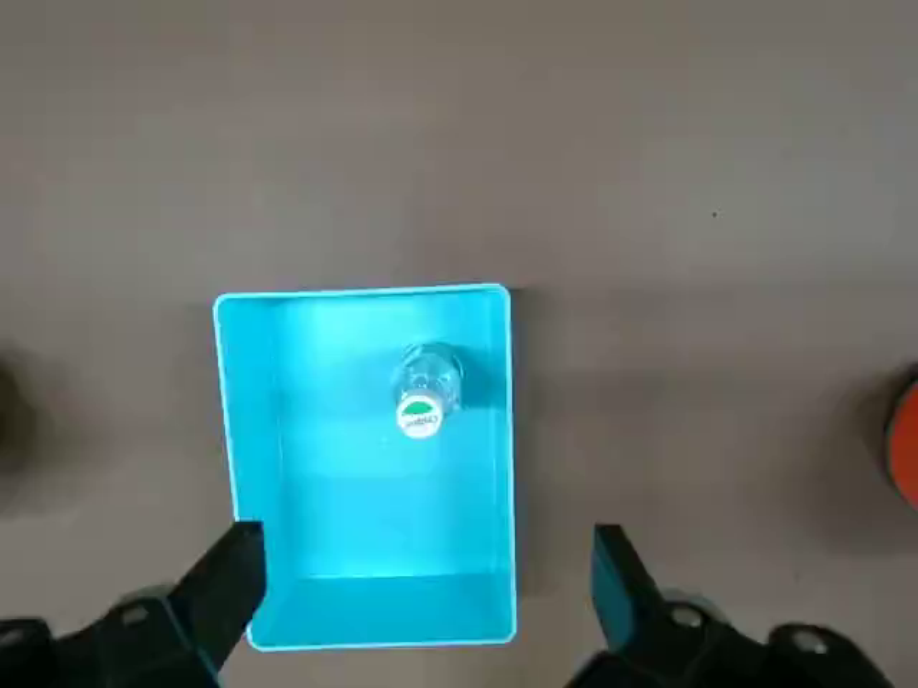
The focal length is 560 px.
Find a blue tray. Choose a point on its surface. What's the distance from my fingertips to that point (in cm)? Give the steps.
Where the fingertips would meet: at (432, 532), depth ~ 15.6 cm
Blue tray: at (390, 526), depth ~ 58.3 cm
Forward = object depth - fingertip depth = 58.3 - 15.6 = 42.7 cm
Right of the fingertips ~ -6.6 cm
Down from the fingertips ~ 13.3 cm
Distance = sqrt(forward**2 + right**2 + down**2) = sqrt(42.7**2 + (-6.6)**2 + 13.3**2) = 45.2 cm
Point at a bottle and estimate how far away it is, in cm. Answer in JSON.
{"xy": [428, 379], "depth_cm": 44.8}
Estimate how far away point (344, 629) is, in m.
0.516
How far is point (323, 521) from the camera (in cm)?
58.2
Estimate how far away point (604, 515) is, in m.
0.583
